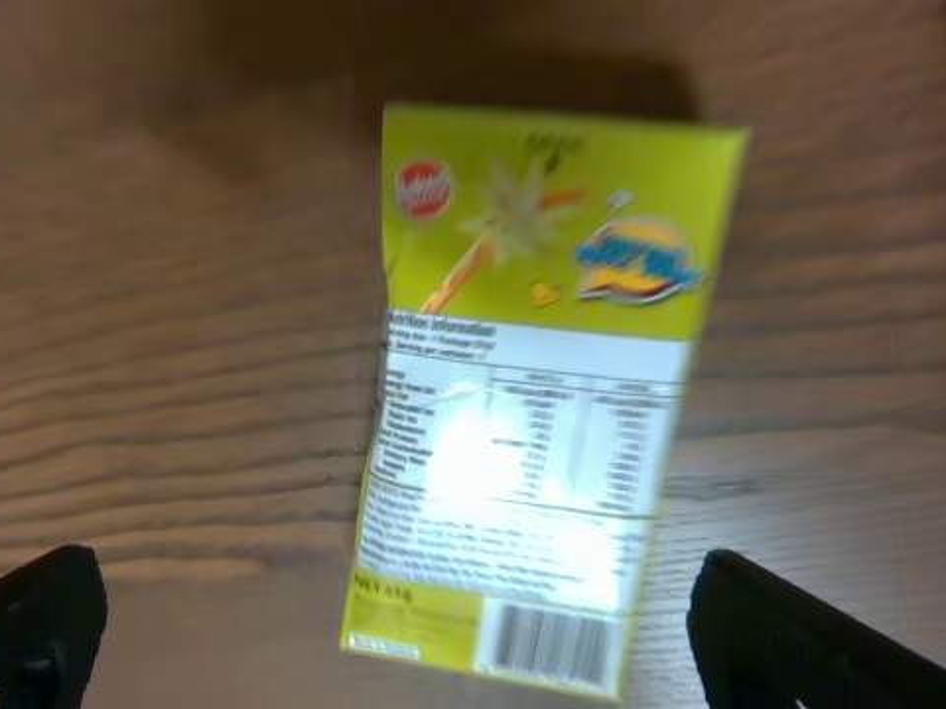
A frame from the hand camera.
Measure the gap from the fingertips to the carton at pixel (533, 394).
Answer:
7.1 centimetres
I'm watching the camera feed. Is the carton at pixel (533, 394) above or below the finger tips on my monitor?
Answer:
above
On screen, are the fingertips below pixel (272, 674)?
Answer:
no
